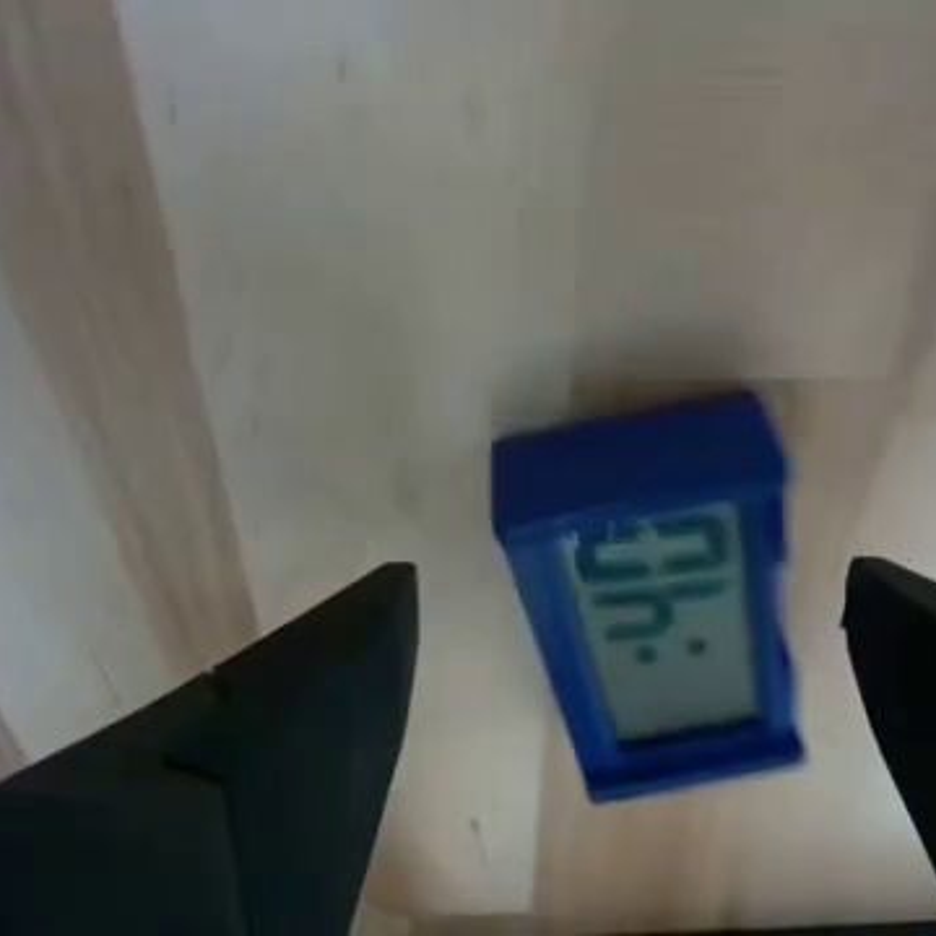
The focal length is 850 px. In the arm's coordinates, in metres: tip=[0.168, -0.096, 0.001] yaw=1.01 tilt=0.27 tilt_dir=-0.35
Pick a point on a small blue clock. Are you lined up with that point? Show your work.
Small blue clock: pixel (659, 625)
Where the gripper would land: (651, 600)
Gap right in the picture: about 0.001 m
Gap up in the picture: about -0.005 m
Picture right, in the arm's axes = (cos(yaw), sin(yaw)) = (cos(1.01), sin(1.01)) = (0.532, 0.847)
Picture up, in the arm's axes = (-sin(yaw), cos(yaw)) = (-0.847, 0.532)
Move = gap right * picture right + gap up * picture up = 0.001 * (0.532, 0.847) + (-0.005) * (-0.847, 0.532) = (0.005, -0.002) m
Target = tip + move = (0.168, -0.096) + (0.005, -0.002) = (0.173, -0.098) m
Length of the move = sqrt(0.005^2 + (-0.002)^2) = 0.005 m
Lined up (within 0.02 m)? 0.005 < 0.02, so yes
